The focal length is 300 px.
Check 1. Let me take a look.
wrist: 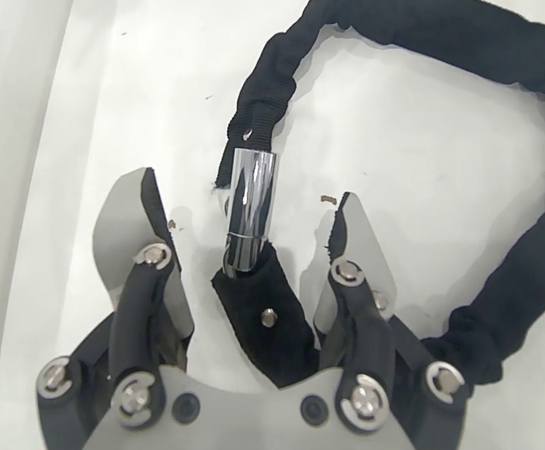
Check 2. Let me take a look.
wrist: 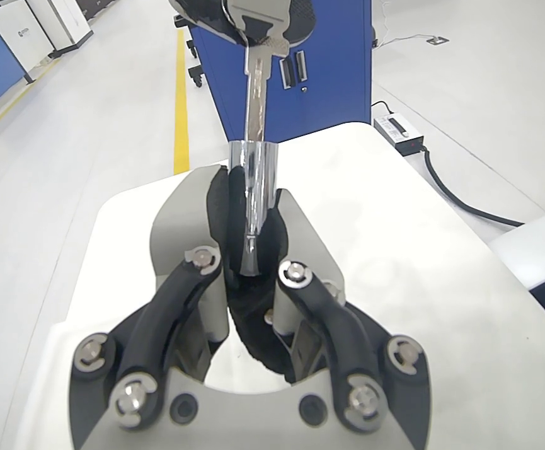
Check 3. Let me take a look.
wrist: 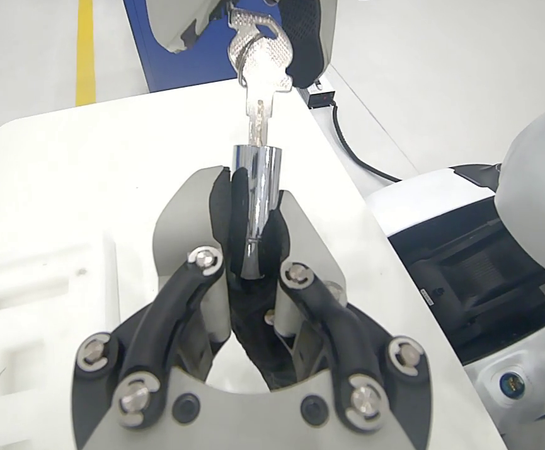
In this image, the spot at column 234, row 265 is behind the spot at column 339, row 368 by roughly 4.4 centimetres.
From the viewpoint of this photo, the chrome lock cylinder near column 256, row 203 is 11.0 centimetres away.
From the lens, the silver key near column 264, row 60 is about 11.3 centimetres away.
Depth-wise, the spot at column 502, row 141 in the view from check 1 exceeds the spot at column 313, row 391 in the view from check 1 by 9.0 centimetres.
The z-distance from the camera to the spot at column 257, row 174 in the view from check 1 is 11.6 centimetres.
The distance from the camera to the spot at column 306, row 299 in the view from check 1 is 14.5 centimetres.
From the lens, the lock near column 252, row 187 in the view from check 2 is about 11.6 centimetres away.
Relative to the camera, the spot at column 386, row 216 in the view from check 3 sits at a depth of 77.2 centimetres.
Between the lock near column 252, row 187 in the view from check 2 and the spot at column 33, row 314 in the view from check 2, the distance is 155.4 centimetres.
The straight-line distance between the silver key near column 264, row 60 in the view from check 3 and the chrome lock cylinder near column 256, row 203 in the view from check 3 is 5.7 centimetres.
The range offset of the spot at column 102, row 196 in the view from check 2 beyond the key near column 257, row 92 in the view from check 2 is 157.5 centimetres.
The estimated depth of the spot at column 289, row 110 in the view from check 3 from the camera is 57.8 centimetres.
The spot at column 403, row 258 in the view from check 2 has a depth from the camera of 40.7 centimetres.
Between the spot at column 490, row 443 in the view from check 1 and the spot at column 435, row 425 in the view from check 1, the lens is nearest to the spot at column 435, row 425 in the view from check 1.
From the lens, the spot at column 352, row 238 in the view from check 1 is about 10.5 centimetres away.
